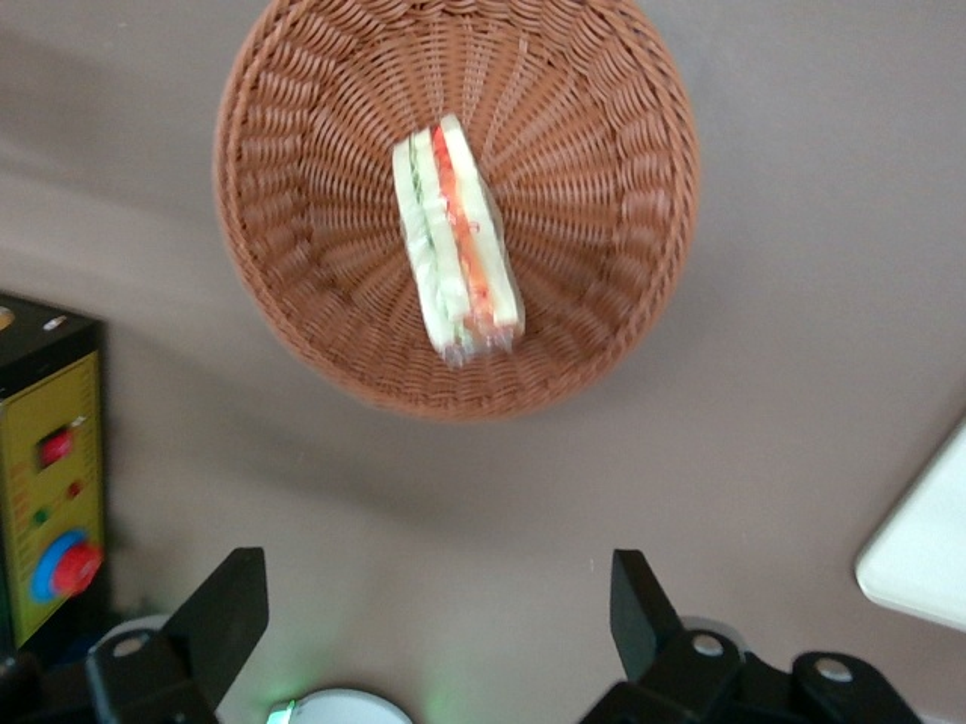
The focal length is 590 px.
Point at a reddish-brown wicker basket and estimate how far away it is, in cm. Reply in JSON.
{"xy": [301, 225], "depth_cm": 41.0}
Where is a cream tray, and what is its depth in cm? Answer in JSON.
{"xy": [924, 543], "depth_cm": 48.4}
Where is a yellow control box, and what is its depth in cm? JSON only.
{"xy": [53, 468], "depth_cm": 44.6}
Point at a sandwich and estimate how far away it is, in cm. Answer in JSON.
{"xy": [455, 240], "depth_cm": 32.1}
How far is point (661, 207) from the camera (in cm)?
35.8
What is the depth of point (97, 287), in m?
0.46
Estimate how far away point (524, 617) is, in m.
0.56
